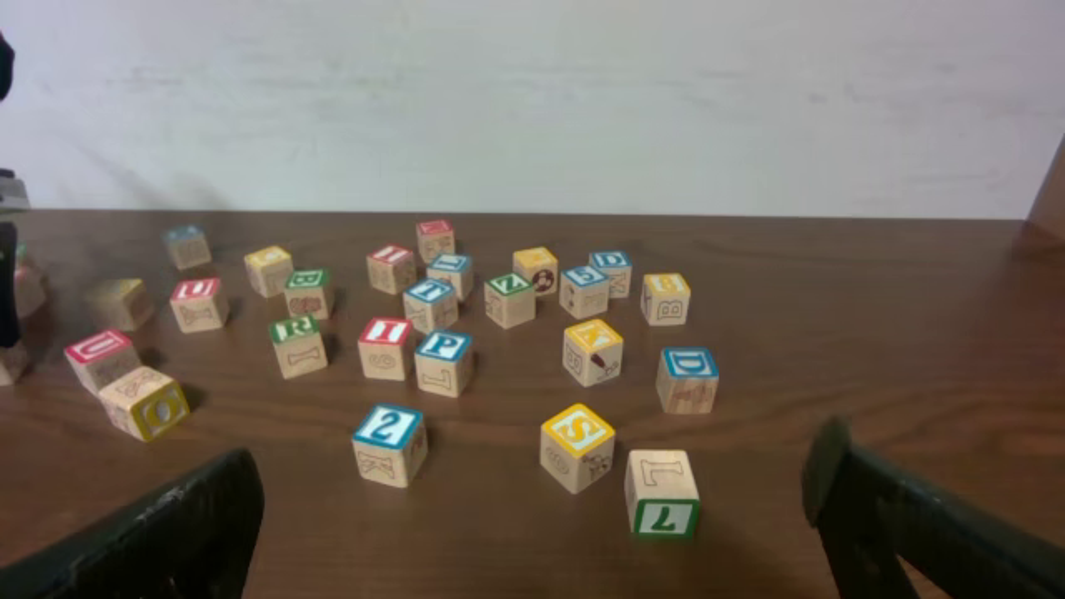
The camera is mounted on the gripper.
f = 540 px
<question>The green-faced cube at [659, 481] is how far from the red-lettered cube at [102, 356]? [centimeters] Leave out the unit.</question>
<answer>34.7</answer>
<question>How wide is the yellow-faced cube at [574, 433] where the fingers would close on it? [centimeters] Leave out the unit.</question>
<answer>4.1</answer>
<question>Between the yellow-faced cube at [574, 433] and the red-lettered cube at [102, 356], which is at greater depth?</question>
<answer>red-lettered cube</answer>
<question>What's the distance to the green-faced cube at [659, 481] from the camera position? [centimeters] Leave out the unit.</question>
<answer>25.8</answer>
